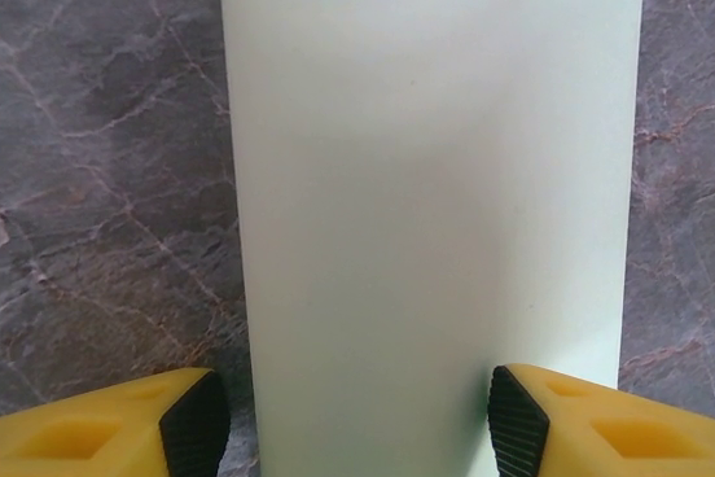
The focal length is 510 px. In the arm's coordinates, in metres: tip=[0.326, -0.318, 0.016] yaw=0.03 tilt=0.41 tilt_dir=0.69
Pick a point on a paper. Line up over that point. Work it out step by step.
Paper: at (431, 170)
Going straight down, the gripper lands at: (353, 386)
Error right in the image ≈ 0.015 m
Error up in the image ≈ 0.039 m
Image right, in the arm's axes = (cos(yaw), sin(yaw)) = (cos(0.03), sin(0.03)) = (1.000, 0.030)
Image up, in the arm's axes = (-sin(yaw), cos(yaw)) = (-0.030, 1.000)
Move = error right · image right + error up · image up = 0.015 · (1.000, 0.030) + 0.039 · (-0.030, 1.000) = (0.014, 0.039) m
Target = tip + move = (0.326, -0.318) + (0.014, 0.039) = (0.340, -0.279) m
Length of the move = √(0.014² + 0.039²) = 0.041 m
Lined up to begin with (within 0.02 m)? 0.041 ≥ 0.02, so no
